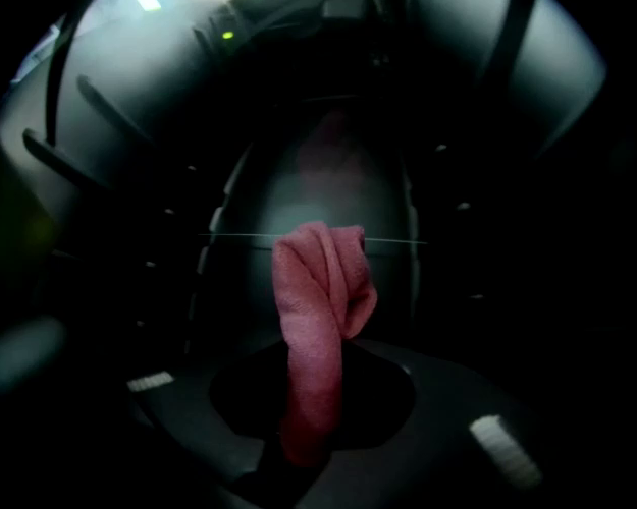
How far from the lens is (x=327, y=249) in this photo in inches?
3.55

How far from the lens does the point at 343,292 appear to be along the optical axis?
0.280ft

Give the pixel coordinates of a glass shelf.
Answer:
(235, 235)

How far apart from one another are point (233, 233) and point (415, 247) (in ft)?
0.759

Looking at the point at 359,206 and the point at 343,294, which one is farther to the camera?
the point at 359,206

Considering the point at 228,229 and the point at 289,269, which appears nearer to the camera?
the point at 289,269

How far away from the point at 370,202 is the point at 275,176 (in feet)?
0.481

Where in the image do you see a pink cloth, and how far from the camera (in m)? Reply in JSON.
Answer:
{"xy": [318, 300], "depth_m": 0.079}

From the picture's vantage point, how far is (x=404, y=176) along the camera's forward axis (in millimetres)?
184

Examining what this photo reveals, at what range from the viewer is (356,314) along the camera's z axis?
3.69 inches

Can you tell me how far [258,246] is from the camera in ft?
0.601

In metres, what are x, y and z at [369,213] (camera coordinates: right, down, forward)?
(0.062, -0.050, 0.179)

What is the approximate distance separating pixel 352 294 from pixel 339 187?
0.504ft

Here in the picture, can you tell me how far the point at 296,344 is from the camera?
6.9 centimetres

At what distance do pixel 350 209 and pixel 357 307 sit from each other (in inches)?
5.02

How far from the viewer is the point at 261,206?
8.05 inches

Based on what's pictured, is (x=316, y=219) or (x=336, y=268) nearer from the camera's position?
(x=336, y=268)

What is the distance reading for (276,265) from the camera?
0.087m

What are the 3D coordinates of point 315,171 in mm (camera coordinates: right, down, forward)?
(-4, -122, 209)
